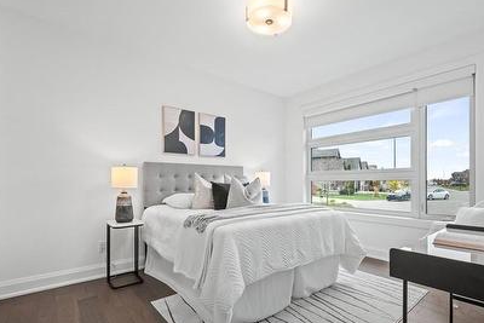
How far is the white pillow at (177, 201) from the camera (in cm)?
288.1
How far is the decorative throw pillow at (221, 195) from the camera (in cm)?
278.3
